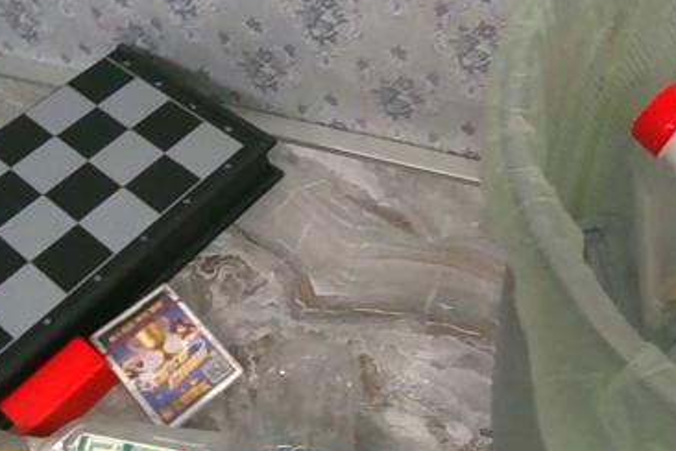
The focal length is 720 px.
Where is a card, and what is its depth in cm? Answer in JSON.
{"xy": [169, 352], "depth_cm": 46.2}
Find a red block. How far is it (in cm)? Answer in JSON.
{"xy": [58, 389], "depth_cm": 43.6}
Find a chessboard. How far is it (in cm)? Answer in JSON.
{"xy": [2, 244], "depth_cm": 48.4}
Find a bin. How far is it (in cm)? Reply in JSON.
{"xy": [538, 134], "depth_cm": 22.0}
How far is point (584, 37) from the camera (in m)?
0.284
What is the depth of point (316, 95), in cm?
59.9
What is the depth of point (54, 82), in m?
0.639
